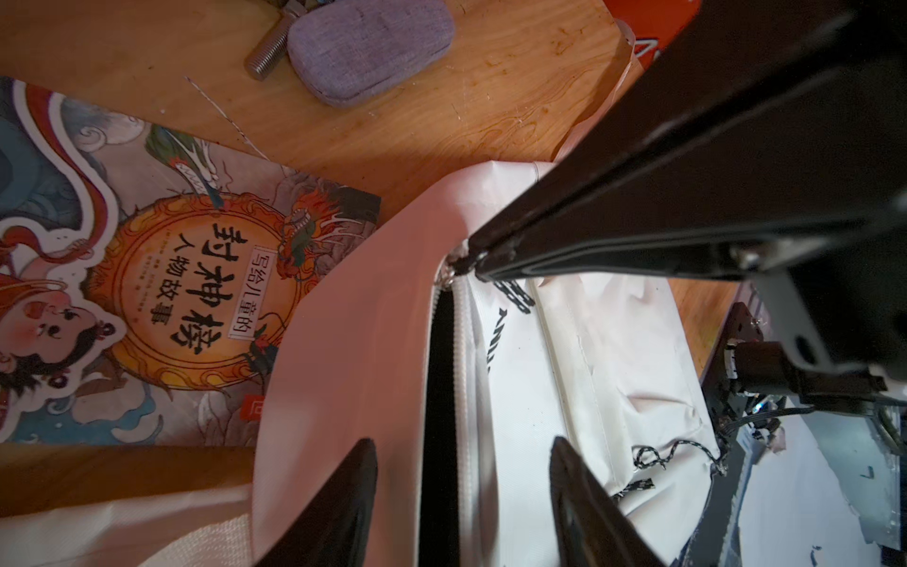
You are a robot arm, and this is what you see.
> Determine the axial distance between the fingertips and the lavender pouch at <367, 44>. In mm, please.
239 mm
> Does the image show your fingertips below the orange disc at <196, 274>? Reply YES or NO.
YES
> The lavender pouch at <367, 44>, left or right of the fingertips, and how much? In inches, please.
left: 2.8 in
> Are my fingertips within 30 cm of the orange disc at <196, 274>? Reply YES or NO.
YES
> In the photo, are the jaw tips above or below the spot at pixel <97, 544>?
above
